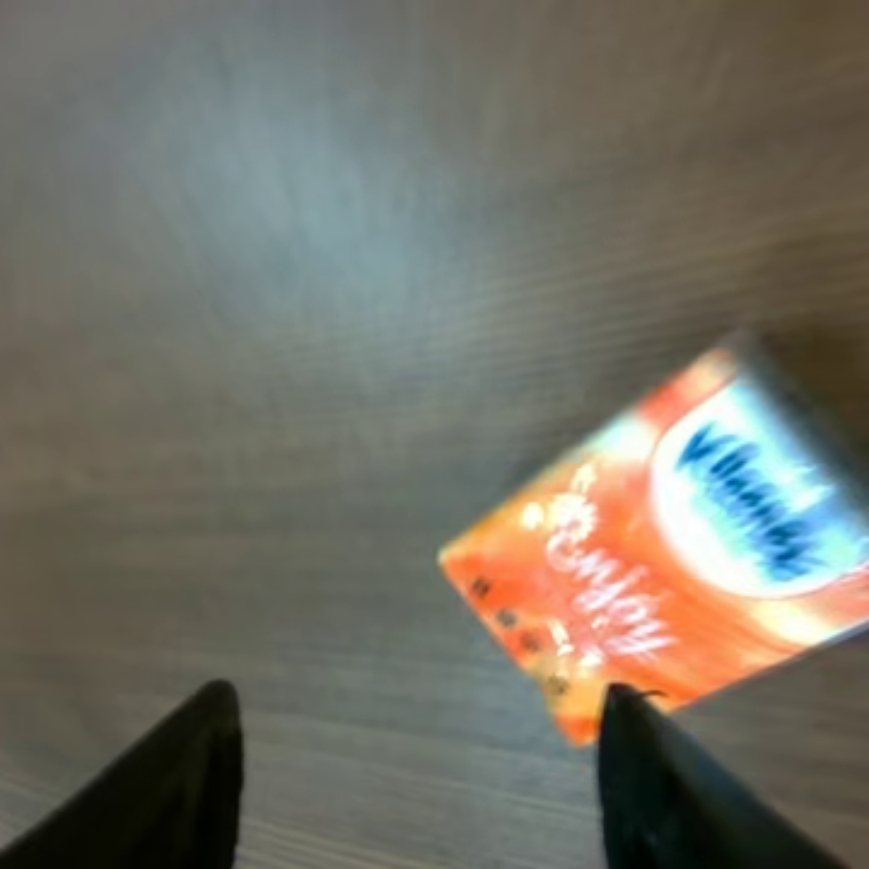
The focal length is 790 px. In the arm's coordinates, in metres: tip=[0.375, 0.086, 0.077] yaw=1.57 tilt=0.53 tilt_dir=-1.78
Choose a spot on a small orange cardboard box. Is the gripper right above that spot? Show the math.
Small orange cardboard box: pixel (693, 544)
Where the gripper would land: (584, 530)
Gap right in the image ≈ 0.019 m
Gap up in the image ≈ 0.002 m
Image right, in the arm's axes = (cos(yaw), sin(yaw)) = (cos(1.57), sin(1.57)) = (0.001, 1.000)
Image up, in the arm's axes = (-sin(yaw), cos(yaw)) = (-1.000, 0.001)
Move = gap right × image right + gap up × image up = 0.019 × (0.001, 1.000) + 0.002 × (-1.000, 0.001) = (-0.002, 0.019) m
Goal = tip + move = (0.375, 0.086) + (-0.002, 0.019) = (0.373, 0.105) m
Length of the move = √((-0.002)² + 0.019²) = 0.019 m
Lined up (within 0.02 m)? 0.019 < 0.02, so yes
